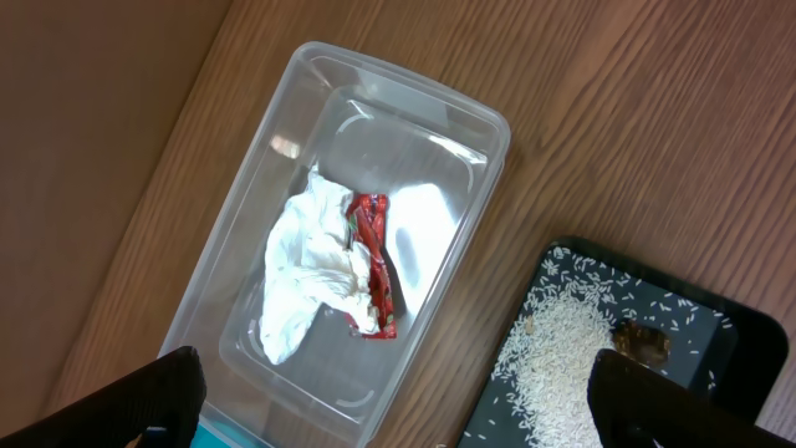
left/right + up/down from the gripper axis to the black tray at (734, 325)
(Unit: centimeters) Right: 28.0 cm / down: 14.4 cm
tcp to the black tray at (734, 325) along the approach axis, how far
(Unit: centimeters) 19.6 cm
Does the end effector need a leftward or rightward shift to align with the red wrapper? Left
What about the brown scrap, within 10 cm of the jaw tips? No
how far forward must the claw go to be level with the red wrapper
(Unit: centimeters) 25.3 cm
